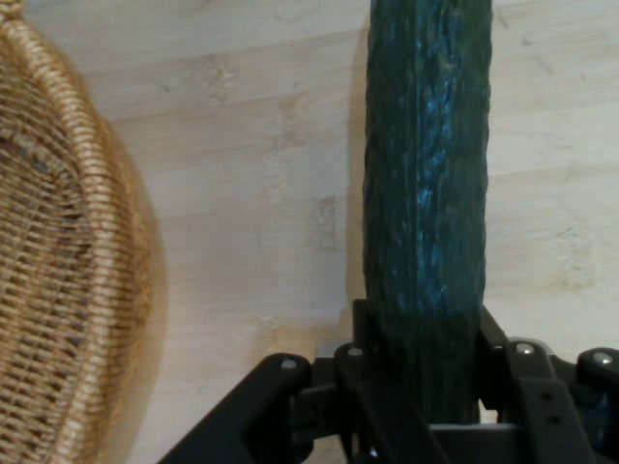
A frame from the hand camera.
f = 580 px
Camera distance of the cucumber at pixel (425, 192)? 14.8cm.
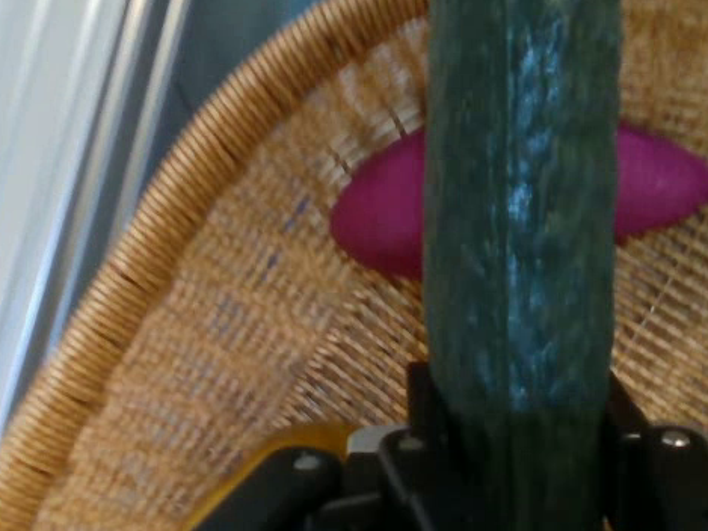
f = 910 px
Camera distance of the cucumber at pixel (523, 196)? 14.5cm.
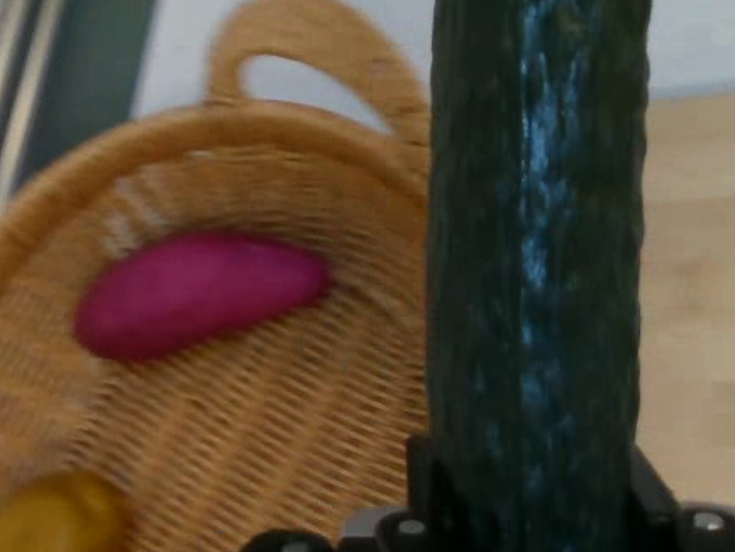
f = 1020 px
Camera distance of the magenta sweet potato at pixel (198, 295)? 41.2cm.
